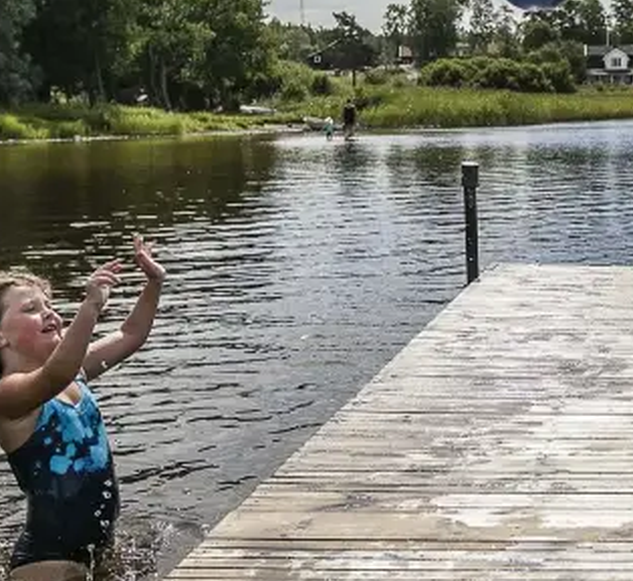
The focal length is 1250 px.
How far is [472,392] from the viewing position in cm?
861

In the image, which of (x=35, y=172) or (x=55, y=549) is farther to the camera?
(x=35, y=172)

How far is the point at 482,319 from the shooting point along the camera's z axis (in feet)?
37.6

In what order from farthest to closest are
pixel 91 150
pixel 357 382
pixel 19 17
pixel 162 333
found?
pixel 19 17, pixel 91 150, pixel 162 333, pixel 357 382

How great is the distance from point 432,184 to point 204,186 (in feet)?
21.3

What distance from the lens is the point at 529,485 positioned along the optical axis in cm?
645

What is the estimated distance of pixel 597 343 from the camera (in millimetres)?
10194

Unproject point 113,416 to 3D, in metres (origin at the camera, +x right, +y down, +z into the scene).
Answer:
(-1.76, 1.09, 10.91)

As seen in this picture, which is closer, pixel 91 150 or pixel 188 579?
pixel 188 579

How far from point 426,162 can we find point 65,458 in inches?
1548

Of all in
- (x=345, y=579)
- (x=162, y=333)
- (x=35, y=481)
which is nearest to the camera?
(x=345, y=579)

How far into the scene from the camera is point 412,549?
552 centimetres

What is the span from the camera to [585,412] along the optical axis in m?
7.97

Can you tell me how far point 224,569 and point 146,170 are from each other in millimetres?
37768

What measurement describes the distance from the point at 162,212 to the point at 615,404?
817 inches

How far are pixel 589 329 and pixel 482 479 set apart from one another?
4.55 metres

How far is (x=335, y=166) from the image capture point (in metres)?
43.9

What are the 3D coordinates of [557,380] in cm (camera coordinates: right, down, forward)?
(168, 62, 893)

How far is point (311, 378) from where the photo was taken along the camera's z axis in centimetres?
1228

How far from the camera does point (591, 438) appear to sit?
7.34 metres

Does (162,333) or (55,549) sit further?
(162,333)

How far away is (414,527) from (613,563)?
94 centimetres

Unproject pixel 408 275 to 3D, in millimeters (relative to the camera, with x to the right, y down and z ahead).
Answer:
(1354, -234, 18691)
